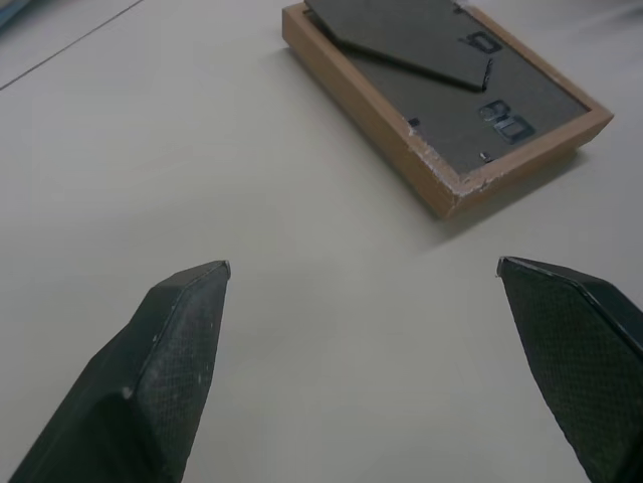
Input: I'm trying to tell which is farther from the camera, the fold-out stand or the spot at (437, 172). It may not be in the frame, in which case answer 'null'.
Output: The fold-out stand
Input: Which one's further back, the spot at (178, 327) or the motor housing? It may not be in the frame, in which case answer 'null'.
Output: null
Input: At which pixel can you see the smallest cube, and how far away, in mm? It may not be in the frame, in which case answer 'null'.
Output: null
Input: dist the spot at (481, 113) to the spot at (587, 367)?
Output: About 183 mm
